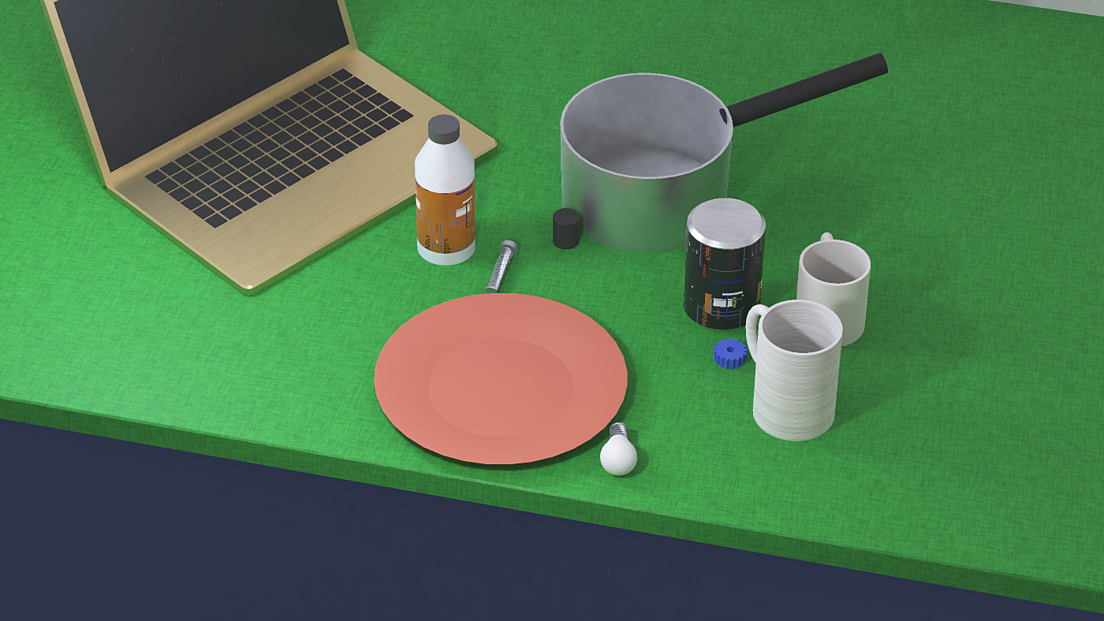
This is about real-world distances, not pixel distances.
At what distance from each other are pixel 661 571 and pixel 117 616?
684mm

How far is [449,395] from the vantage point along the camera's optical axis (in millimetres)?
2818

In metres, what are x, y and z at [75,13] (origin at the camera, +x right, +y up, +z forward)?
(-0.467, 0.292, 2.973)

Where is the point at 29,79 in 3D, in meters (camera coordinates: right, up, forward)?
(-0.549, 0.243, 3.186)

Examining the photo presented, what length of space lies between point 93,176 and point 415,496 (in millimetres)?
996

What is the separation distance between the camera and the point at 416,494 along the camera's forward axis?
3.94 m

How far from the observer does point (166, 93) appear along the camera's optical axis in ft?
10.05

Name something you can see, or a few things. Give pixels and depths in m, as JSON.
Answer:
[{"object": "bolt", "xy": [501, 265], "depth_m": 2.943}, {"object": "mug", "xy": [795, 367], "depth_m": 2.722}]

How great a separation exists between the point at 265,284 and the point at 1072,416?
30.66 inches

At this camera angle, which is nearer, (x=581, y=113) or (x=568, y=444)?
(x=568, y=444)

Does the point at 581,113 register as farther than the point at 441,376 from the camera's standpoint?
Yes

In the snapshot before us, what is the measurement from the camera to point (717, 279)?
9.342ft

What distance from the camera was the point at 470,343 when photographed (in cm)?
287.3

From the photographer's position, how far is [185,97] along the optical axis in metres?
3.08

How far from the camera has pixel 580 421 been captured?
2782mm

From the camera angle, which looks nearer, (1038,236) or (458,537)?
(1038,236)

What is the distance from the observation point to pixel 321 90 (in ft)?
10.35

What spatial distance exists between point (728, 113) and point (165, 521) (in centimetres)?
122.2
